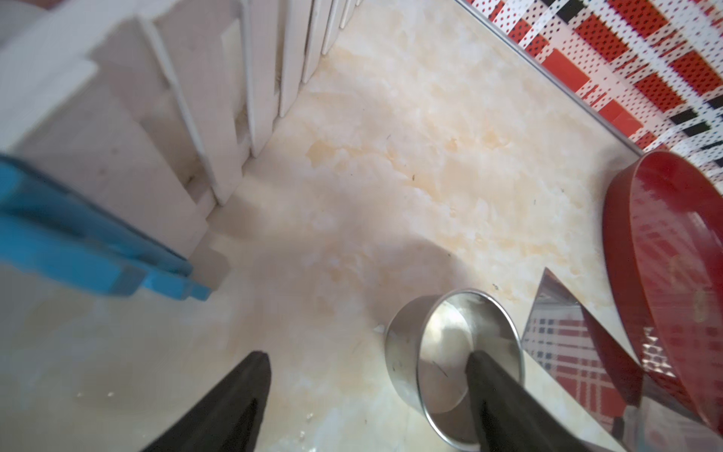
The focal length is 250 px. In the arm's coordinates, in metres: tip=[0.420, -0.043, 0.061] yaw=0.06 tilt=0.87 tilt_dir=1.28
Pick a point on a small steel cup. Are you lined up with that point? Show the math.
Small steel cup: at (407, 352)
Going straight down, the gripper lands at: (329, 350)
Error right in the picture ≈ 0.034 m
Error up in the picture ≈ 0.000 m
Picture right, in the arm's axes = (cos(yaw), sin(yaw)) = (cos(0.06), sin(0.06)) = (0.998, 0.060)
Picture up, in the arm's axes = (-sin(yaw), cos(yaw)) = (-0.060, 0.998)
Move = error right × picture right + error up × picture up = 0.034 × (0.998, 0.060) + 0.000 × (-0.060, 0.998) = (0.034, 0.002) m
New position = tip + move = (0.420, -0.043) + (0.034, 0.002) = (0.454, -0.041) m
Distance to move = √(0.034² + 0.002²) = 0.034 m
Lined up (within 0.02 m)? 0.034 ≥ 0.02, so no
